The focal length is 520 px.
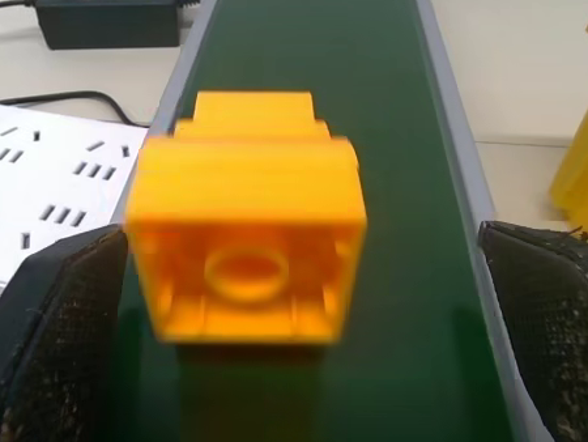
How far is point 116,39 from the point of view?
1.056 feet

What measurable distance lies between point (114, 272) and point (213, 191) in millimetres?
27

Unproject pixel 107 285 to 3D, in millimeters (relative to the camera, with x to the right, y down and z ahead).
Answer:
(-34, 12, 92)

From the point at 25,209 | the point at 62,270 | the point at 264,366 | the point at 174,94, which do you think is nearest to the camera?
the point at 62,270

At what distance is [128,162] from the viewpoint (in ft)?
0.688

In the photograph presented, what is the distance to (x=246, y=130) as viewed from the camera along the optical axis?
0.117m

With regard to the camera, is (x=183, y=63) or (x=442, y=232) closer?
(x=442, y=232)

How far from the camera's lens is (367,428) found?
9.5cm

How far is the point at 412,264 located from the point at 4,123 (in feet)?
0.649

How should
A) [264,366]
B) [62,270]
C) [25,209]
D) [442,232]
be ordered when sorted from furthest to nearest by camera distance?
[25,209]
[442,232]
[264,366]
[62,270]

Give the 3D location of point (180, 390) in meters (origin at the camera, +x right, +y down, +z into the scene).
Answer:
(-0.021, 0.032, 0.098)

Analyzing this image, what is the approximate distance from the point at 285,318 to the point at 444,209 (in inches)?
2.24

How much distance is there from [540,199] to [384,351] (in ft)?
0.544

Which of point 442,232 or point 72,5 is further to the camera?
point 72,5

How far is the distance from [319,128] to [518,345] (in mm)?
60

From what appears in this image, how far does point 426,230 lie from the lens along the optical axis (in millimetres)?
126

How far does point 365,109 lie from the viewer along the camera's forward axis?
0.520 feet

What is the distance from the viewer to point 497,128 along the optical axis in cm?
27.3

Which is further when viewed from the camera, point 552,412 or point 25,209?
point 25,209

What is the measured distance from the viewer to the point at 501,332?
10.8 cm

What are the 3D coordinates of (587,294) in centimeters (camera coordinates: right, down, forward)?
(3.9, 1.0, 7.2)

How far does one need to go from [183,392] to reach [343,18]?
156 millimetres

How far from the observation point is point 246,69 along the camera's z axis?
0.173 m
